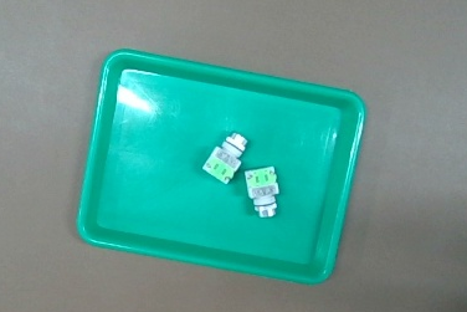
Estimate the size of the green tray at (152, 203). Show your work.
Physical size: about 33.5 cm
Edge pixels: (91, 143), (348, 191)
Apparent size = sqrt((348 - 91)^2 + (191 - 143)^2) = 261 px
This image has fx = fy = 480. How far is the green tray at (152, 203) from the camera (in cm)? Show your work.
Depth = focal length * physical size / apparent size = 480 * 33.5 / 261 = 61.6 cm
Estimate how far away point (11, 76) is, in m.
0.624
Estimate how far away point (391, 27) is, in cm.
62.0
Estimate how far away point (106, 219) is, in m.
0.644
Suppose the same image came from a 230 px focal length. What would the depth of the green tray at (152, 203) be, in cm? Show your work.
Depth = focal length * physical size / apparent size = 230 * 33.5 / 261 = 29.5 cm
